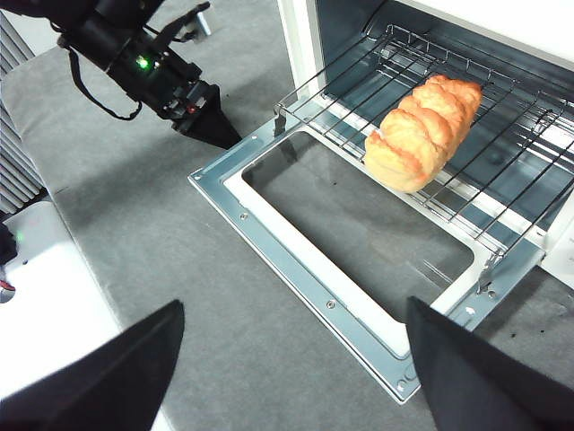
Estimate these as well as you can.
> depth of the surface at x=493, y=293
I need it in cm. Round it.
32 cm
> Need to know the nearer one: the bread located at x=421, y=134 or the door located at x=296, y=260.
the bread
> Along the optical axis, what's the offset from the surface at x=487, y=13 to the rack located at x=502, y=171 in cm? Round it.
15 cm
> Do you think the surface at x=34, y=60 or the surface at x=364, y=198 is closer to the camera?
the surface at x=364, y=198
